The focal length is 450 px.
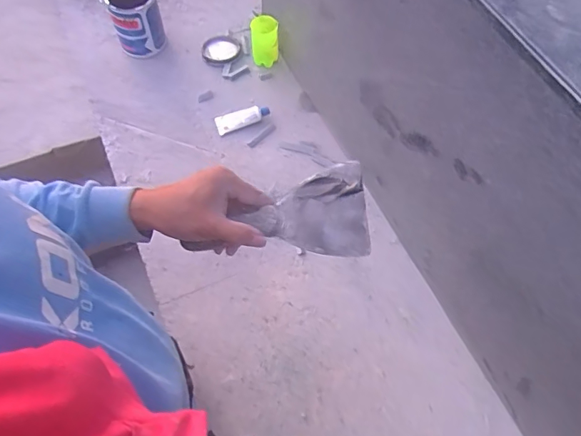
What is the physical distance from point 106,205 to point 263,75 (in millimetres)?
653

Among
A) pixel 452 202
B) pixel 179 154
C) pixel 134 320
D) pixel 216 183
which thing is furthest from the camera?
pixel 179 154

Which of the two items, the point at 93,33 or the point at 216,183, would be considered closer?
the point at 216,183

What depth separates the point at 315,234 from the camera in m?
0.455

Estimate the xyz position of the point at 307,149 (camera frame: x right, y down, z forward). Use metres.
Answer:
(0.033, -0.135, 0.891)

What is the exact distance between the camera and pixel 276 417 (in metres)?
0.667

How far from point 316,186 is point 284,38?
24.40 inches

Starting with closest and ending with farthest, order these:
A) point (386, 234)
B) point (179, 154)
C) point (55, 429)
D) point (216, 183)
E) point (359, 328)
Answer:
point (55, 429) < point (216, 183) < point (359, 328) < point (386, 234) < point (179, 154)

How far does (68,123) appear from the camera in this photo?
1764 mm

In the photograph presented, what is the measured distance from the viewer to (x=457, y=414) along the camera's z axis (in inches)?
25.97

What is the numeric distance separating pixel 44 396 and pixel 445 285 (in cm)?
63.3

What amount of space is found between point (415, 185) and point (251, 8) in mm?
666

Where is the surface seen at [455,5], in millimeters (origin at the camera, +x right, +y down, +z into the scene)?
(175, -226, 479)

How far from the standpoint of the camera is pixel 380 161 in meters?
0.781

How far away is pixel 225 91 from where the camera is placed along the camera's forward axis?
0.976 metres

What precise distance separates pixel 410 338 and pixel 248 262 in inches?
11.63

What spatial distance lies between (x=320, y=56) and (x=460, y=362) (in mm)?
618

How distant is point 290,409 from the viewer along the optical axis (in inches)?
26.44

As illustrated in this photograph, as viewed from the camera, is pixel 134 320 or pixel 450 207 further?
pixel 450 207

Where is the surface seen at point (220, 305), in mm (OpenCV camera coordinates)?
(-115, 145, 745)

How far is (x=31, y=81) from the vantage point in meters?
1.849

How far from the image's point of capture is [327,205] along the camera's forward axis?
0.458 m
